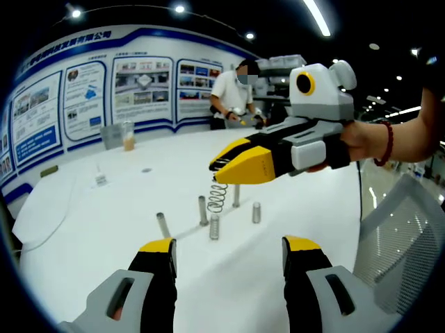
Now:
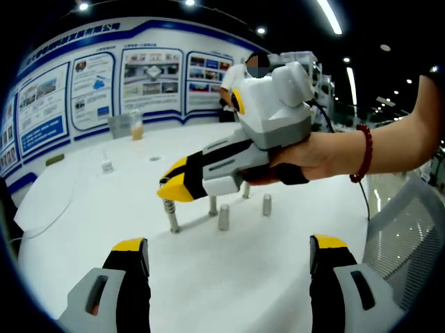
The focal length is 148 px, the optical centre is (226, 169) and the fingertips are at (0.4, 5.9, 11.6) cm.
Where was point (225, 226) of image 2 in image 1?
[216, 235]
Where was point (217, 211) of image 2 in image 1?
[208, 221]
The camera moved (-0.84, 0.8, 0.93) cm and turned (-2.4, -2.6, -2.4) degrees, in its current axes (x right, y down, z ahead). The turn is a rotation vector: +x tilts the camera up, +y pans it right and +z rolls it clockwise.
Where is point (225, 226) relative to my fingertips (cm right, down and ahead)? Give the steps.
In image 1: (216, 235)
Lens distortion: small
With the camera's turn undone = (216, 235) rotated by (2.4, 2.6, 2.4) degrees = (220, 227)
Disparity in x = 220 - 225 = -5 px, too small to triangulate
Estimated depth: about 22.0 cm
Right of the camera: about 0.0 cm
Down from the camera: about 8.8 cm
Offset = (right, down, depth) - fingertips = (0.0, 8.8, 22.0) - (0.4, 5.9, 11.6) = (-0.4, 2.9, 10.4) cm
Is that point where the fingertips would close? no
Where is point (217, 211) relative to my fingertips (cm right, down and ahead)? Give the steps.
In image 1: (208, 221)
Lens distortion: small
With the camera's turn undone = (208, 221) rotated by (2.4, 2.6, 2.4) degrees = (213, 213)
Disparity in x = 213 - 217 = -4 px, too small to triangulate
Estimated depth: about 25.3 cm
Right of the camera: about -1.6 cm
Down from the camera: about 7.4 cm
Offset = (right, down, depth) - fingertips = (-1.6, 7.4, 25.3) - (0.4, 5.9, 11.6) = (-2.0, 1.5, 13.7) cm
Is that point where the fingertips would close? no
